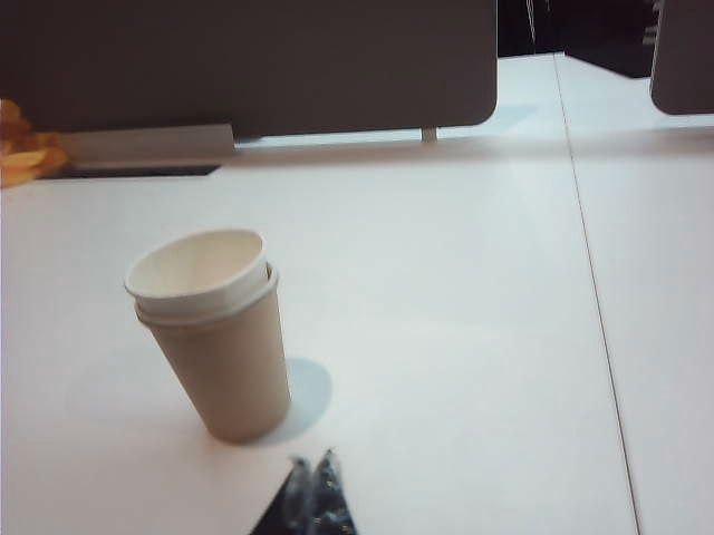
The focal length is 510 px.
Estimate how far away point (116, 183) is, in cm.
80.3
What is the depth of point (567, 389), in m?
0.31
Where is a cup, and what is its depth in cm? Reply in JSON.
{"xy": [204, 289], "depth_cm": 24.2}
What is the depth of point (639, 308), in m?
0.37
